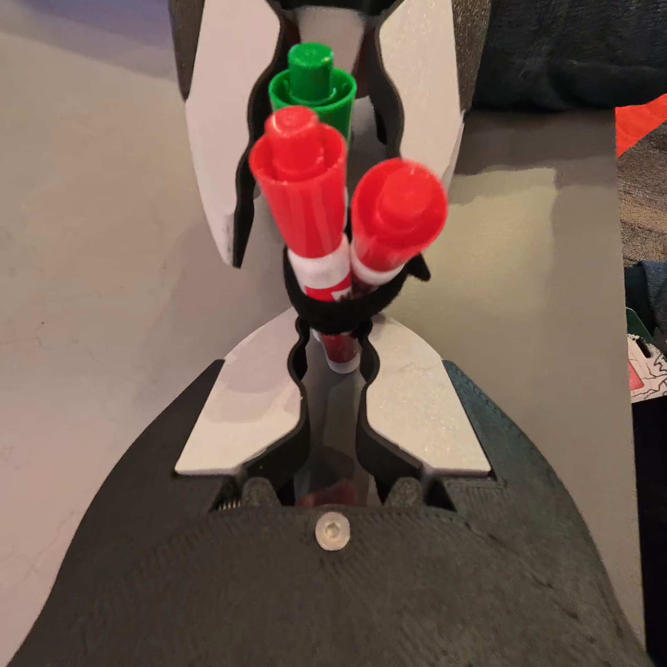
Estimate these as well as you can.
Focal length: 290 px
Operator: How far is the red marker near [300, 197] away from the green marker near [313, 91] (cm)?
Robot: Estimated: 2.8 cm.
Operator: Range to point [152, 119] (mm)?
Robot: About 209 mm.
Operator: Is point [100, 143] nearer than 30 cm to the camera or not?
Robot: Yes
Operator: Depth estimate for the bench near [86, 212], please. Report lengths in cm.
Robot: About 18.1 cm.
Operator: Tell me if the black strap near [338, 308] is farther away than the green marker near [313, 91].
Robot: Yes
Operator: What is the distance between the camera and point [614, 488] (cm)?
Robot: About 15.0 cm.
